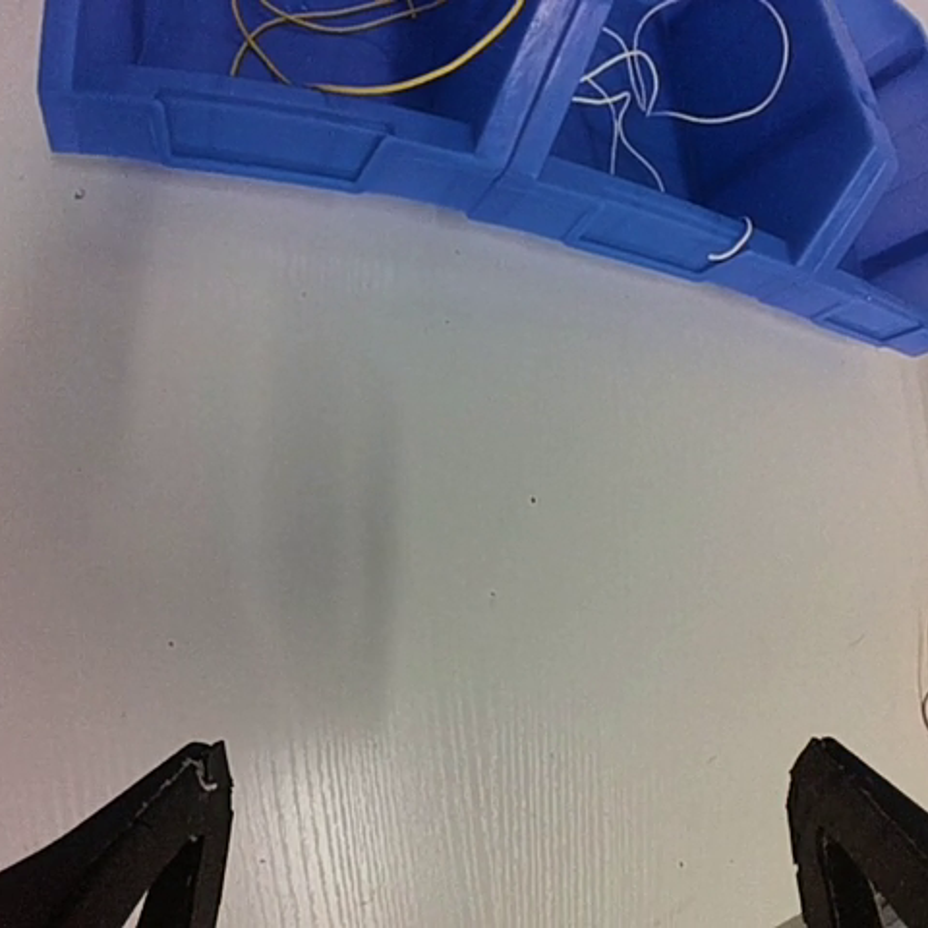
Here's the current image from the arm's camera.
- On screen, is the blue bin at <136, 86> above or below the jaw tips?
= above
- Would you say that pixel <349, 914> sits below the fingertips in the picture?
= yes
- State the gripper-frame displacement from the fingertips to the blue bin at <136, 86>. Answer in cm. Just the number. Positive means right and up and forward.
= -11.1, 12.1, 12.2
